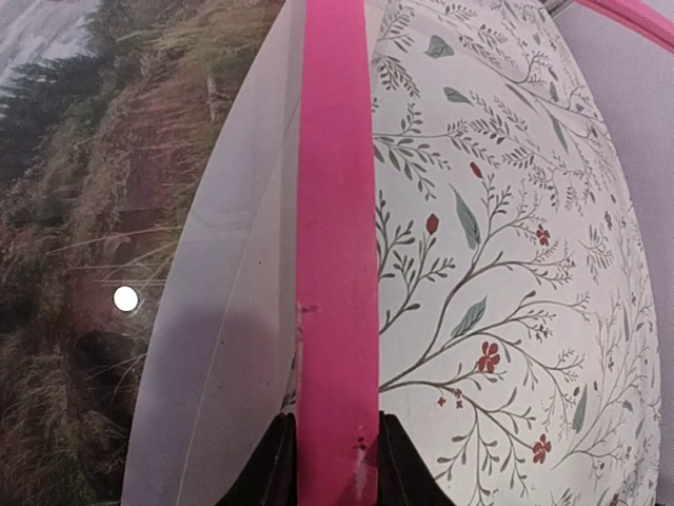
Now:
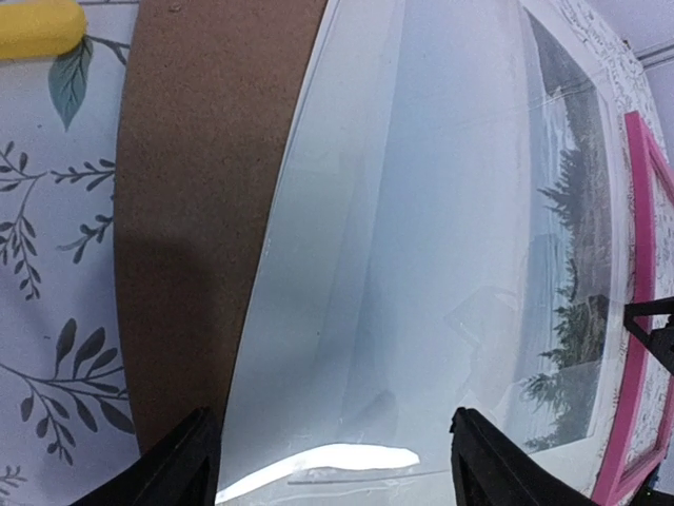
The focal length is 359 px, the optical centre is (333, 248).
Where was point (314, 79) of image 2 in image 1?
out of view
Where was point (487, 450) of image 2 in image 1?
on the gripper
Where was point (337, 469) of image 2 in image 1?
out of view
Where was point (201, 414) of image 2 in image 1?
on the gripper
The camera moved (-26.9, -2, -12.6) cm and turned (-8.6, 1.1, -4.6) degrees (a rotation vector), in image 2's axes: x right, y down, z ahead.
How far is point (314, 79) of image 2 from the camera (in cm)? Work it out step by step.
In image 1: out of view, so can't triangulate
Depth by eye ≈ 12.3 cm
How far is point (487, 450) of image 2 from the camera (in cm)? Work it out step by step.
In image 1: it moves with the camera, so can't triangulate
Depth by eye ≈ 6.9 cm
